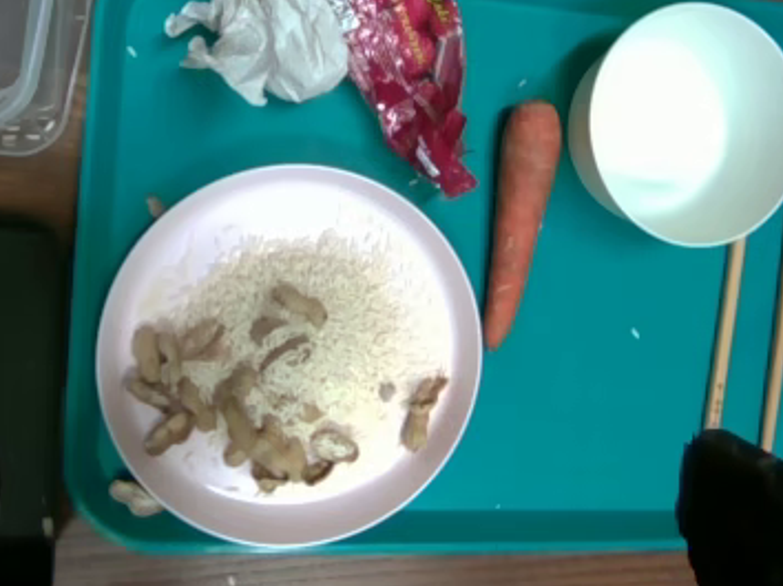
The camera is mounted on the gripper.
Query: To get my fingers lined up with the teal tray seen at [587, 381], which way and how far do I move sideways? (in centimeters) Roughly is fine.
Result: Right: 13 cm
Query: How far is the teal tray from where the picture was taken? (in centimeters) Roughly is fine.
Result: Roughly 39 cm
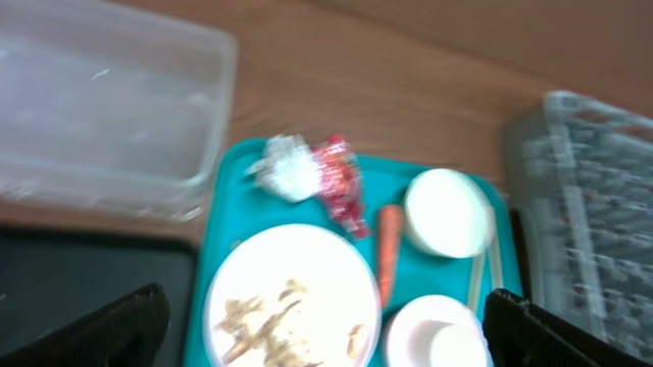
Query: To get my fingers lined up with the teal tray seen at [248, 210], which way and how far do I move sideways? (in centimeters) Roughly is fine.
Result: Left: 10 cm
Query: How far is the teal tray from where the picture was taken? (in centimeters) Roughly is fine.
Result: Roughly 40 cm
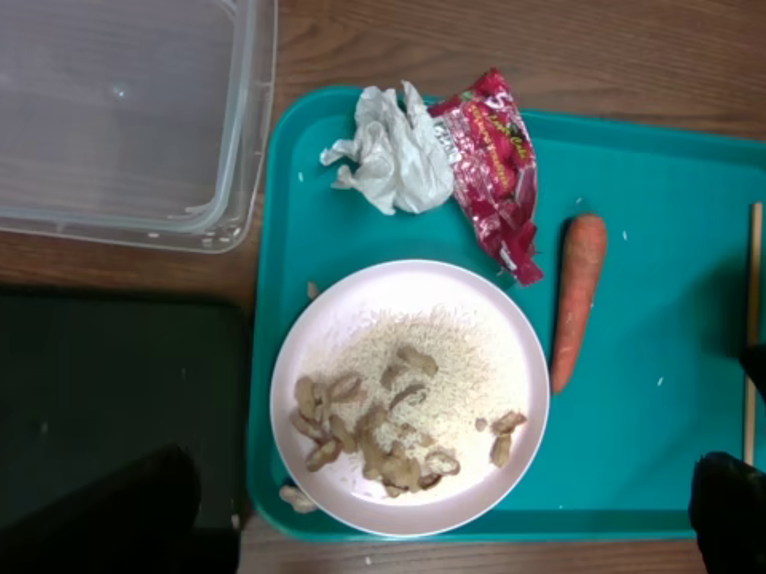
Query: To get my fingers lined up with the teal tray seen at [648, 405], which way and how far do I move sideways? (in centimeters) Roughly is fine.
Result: Right: 15 cm
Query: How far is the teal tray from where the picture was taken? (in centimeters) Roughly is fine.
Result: Roughly 39 cm
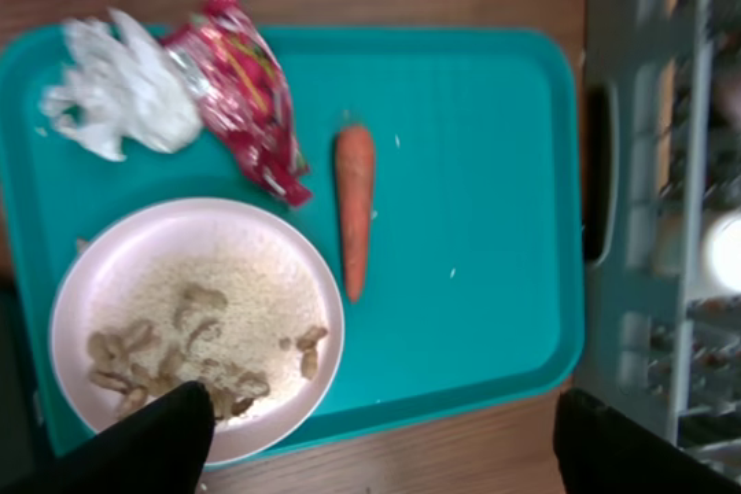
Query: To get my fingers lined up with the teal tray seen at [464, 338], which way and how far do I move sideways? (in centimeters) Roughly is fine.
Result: Right: 7 cm
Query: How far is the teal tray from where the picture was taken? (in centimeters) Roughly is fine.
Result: Roughly 38 cm
